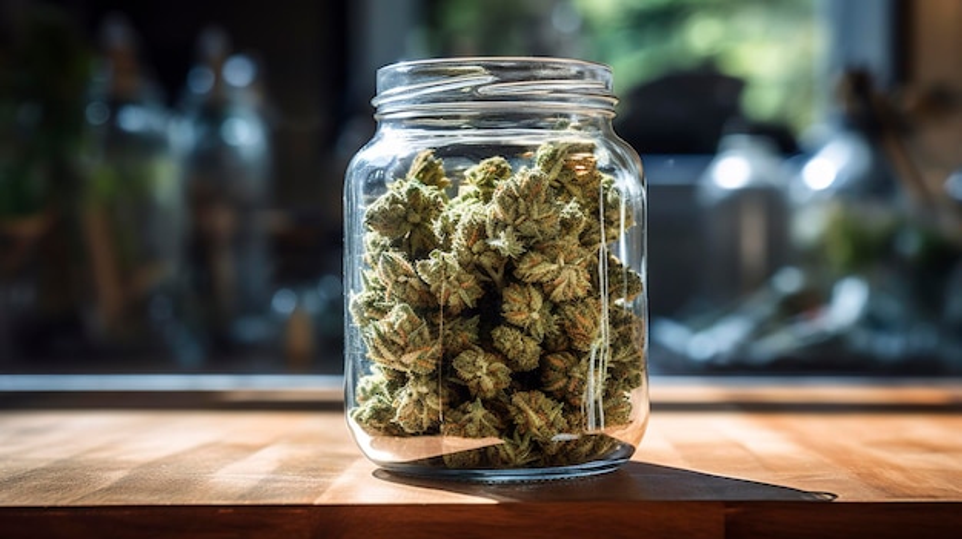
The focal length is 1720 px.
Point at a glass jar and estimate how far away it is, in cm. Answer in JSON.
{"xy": [495, 274], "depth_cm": 57.3}
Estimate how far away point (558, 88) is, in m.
0.611
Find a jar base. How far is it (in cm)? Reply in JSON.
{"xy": [510, 475], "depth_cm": 58.1}
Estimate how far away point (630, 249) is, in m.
0.633
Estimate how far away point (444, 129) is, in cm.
62.3
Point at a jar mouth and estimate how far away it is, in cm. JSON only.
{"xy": [494, 85], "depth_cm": 60.7}
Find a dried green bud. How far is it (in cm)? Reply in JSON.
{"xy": [408, 215], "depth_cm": 58.2}
